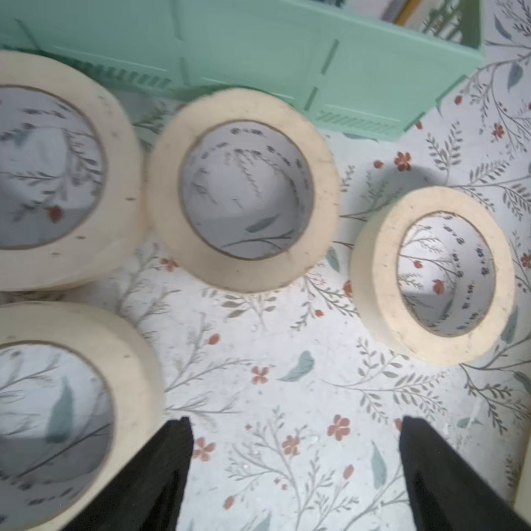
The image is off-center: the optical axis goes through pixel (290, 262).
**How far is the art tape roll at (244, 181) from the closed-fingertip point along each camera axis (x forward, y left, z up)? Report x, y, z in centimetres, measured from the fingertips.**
(11.7, 3.4, 10.6)

